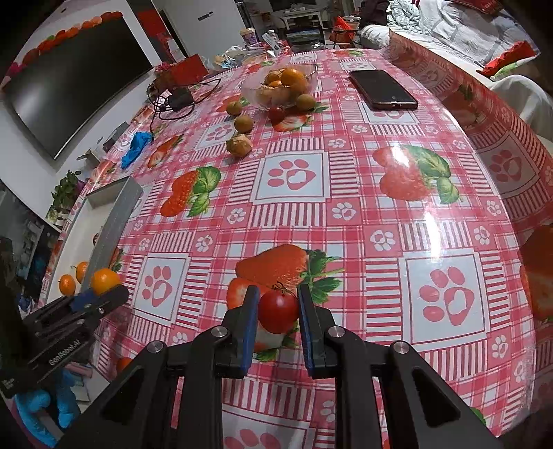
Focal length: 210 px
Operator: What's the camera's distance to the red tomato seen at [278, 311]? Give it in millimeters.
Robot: Its depth is about 103 mm.
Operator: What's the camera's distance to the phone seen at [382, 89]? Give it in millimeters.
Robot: Its depth is about 241 mm.
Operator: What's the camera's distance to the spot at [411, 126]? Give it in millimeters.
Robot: Its depth is about 199 mm.
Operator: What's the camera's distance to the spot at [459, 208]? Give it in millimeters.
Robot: Its depth is about 136 mm.
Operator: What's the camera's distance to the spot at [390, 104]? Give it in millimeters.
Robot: Its depth is about 220 mm.
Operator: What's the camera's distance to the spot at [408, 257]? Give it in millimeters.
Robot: Its depth is about 134 mm.
